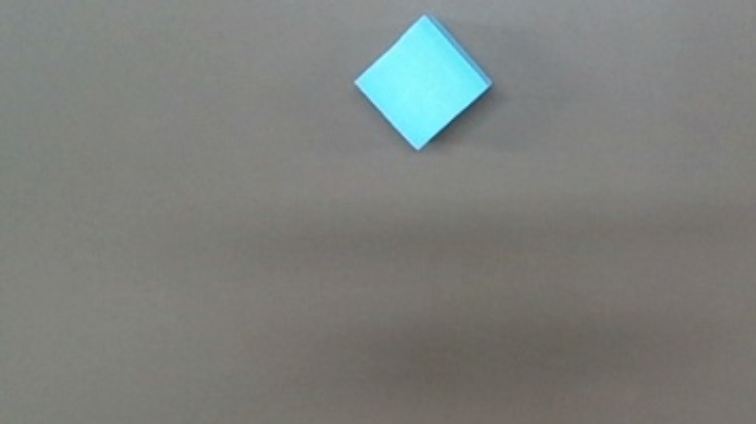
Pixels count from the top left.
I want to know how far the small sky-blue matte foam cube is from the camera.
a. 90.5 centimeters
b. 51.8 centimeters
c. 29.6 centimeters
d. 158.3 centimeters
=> b
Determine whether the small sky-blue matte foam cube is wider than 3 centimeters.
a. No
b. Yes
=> b
